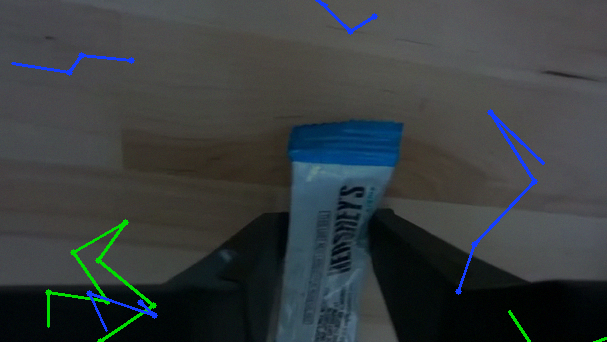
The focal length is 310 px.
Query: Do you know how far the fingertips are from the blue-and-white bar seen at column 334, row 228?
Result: approx. 1 inch
